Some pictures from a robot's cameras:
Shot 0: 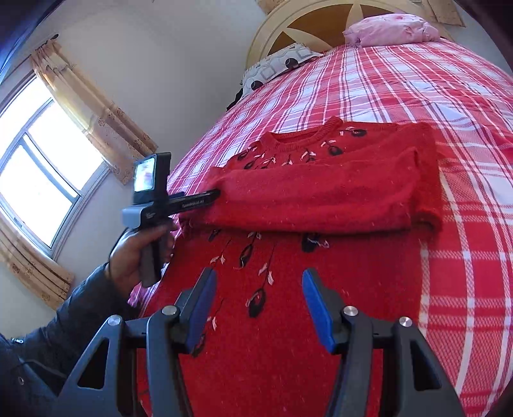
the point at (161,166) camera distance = 10.5 inches.
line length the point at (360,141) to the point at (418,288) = 8.3 inches.
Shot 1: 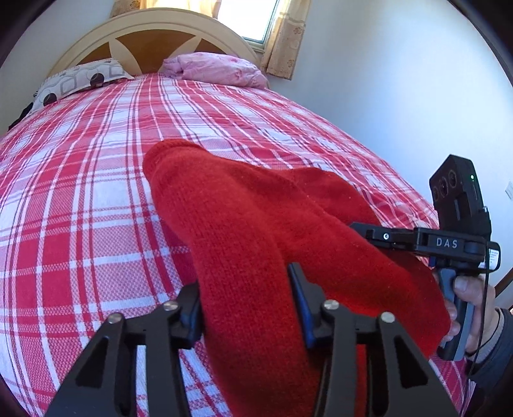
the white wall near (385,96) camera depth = 40.4 inches.
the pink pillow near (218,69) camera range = 31.7 inches.
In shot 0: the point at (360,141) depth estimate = 9.2 inches.
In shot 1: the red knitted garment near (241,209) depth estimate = 4.3 inches.
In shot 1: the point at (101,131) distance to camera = 10.6 inches.
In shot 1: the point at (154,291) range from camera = 4.8 inches.
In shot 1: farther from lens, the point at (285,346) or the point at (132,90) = The point at (132,90).
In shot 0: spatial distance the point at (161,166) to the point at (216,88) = 79.1 inches.
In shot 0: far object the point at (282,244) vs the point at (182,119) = The point at (182,119).
